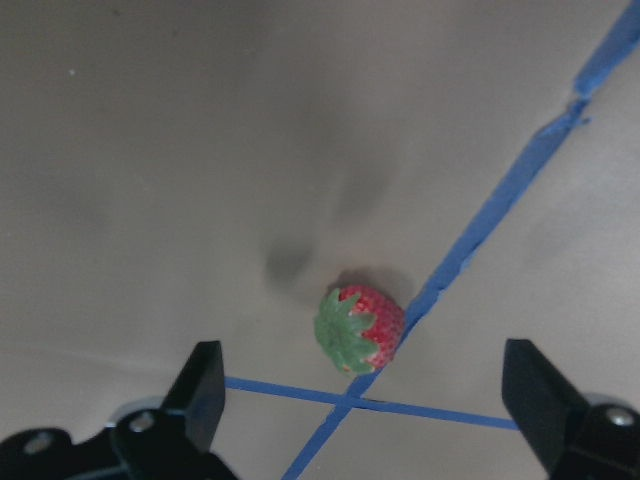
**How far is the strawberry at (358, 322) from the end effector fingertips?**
10 mm.

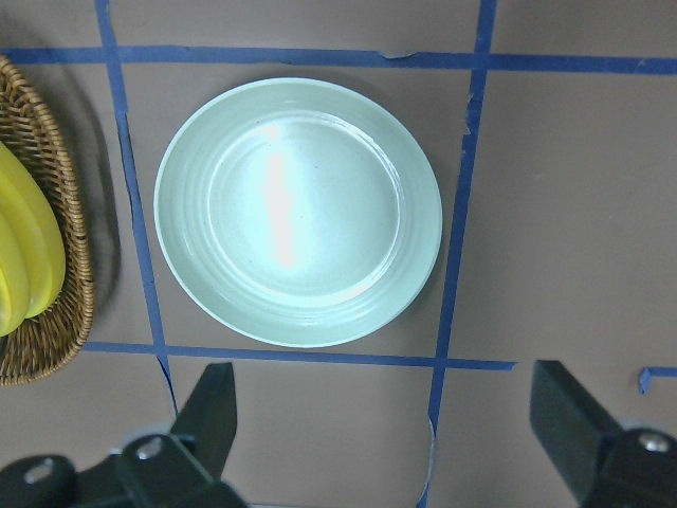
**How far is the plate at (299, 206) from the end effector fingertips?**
212 mm.

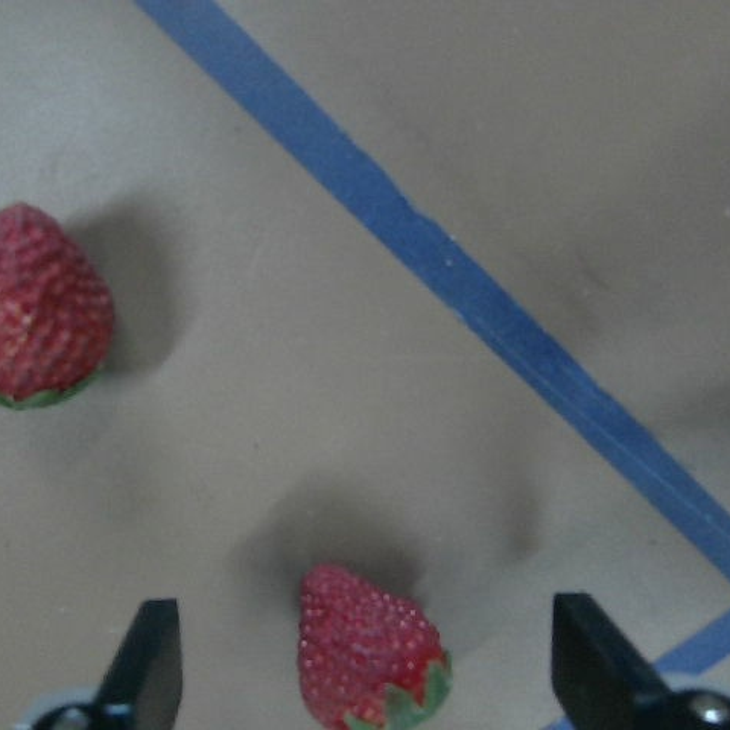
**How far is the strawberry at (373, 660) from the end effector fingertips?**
20 mm.

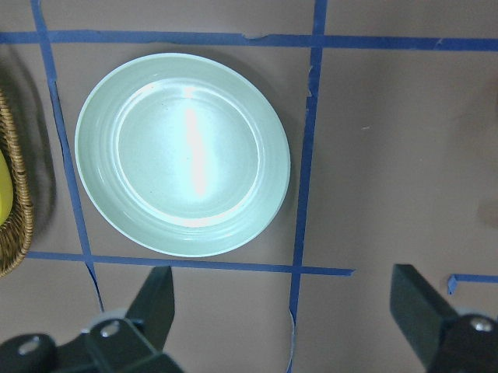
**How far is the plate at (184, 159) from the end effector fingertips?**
216 mm.

